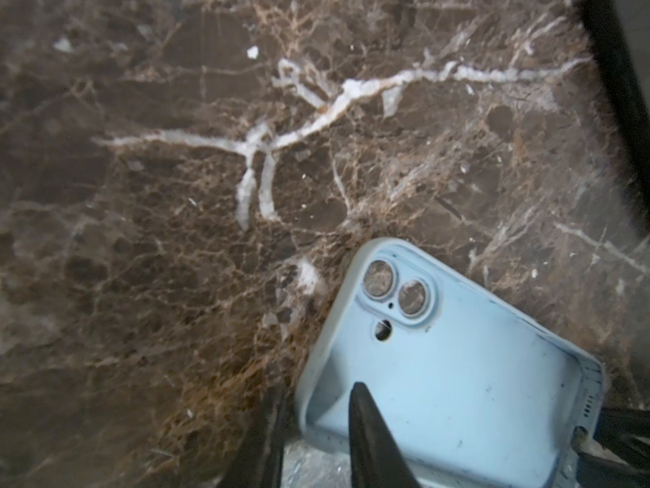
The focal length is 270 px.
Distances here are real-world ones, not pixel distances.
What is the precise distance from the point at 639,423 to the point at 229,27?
23.4 centimetres

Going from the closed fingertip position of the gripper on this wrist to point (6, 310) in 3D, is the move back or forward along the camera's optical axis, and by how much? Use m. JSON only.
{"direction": "back", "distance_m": 0.021}

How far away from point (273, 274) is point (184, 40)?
0.08 metres

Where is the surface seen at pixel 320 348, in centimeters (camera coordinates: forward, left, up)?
(10.0, 0.2, -3.6)

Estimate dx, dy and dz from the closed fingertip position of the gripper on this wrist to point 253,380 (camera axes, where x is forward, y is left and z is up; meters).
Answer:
(0.001, 0.021, 0.006)

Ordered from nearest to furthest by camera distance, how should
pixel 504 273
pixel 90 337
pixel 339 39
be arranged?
pixel 90 337 → pixel 339 39 → pixel 504 273

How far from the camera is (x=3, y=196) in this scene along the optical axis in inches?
2.87

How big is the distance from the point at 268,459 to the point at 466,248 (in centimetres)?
10.8

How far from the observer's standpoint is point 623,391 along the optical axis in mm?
161

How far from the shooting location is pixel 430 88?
0.386 ft

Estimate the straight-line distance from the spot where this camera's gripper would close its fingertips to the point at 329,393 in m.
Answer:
0.01

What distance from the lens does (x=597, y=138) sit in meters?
0.15

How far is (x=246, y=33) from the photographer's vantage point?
93 millimetres

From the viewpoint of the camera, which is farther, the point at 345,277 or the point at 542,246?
the point at 542,246

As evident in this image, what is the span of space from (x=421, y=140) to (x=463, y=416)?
0.11 m

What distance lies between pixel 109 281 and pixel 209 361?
39mm

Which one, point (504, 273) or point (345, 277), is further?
point (504, 273)

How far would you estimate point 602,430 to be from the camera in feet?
0.47

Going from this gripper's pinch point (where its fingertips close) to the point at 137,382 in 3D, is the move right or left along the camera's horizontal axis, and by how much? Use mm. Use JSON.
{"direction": "left", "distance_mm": 55}

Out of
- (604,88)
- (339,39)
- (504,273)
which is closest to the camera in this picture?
(339,39)

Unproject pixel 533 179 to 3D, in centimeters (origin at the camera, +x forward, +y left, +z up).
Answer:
(13.7, -10.2, 2.9)

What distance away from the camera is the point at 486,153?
12.8 cm

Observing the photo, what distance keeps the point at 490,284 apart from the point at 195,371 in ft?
0.42

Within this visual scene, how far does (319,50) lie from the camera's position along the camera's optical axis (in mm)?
102

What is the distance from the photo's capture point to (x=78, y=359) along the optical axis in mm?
79

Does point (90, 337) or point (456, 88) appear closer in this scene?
point (90, 337)

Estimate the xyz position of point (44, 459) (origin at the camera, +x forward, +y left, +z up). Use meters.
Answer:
(0.076, 0.082, -0.058)
